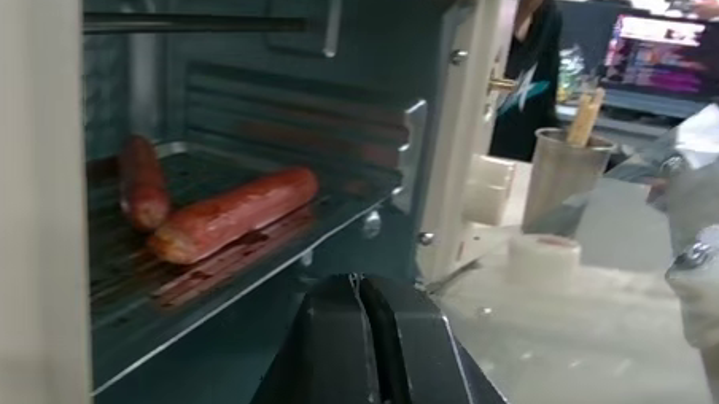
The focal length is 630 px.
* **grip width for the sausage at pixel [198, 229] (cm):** 2.3
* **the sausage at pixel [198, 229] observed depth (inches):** 11.6
